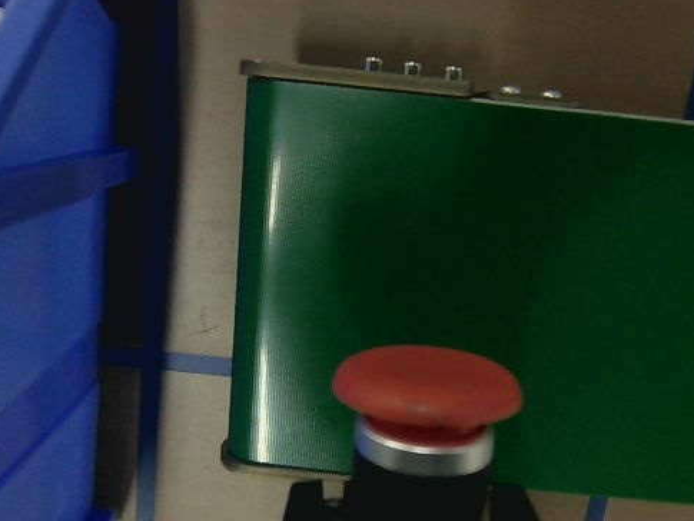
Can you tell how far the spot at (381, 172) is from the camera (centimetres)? 24.0 centimetres
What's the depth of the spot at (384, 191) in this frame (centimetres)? 24.1 centimetres
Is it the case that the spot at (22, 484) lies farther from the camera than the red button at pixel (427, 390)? Yes
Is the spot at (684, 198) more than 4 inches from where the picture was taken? Yes
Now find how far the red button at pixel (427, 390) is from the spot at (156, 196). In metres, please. 0.210 metres
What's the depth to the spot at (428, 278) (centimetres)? 24.8 centimetres
